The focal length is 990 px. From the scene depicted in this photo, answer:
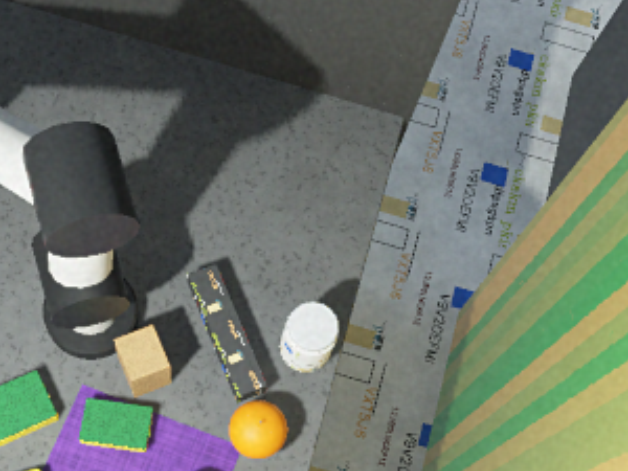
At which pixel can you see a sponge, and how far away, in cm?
(116,425), 131.7 cm

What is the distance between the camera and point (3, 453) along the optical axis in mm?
1311

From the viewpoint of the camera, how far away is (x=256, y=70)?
158.9cm

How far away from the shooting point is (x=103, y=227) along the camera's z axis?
40.22 inches

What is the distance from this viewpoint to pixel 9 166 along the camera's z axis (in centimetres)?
108.2

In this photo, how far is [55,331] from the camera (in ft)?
4.440

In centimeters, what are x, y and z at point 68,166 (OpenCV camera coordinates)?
(-25.1, -7.0, 101.0)

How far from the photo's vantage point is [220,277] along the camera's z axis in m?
1.413

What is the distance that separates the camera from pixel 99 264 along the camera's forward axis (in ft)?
3.788

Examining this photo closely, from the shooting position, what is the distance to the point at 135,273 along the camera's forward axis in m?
1.439

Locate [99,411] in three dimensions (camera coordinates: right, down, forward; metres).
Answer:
(-0.294, 0.240, 1.323)
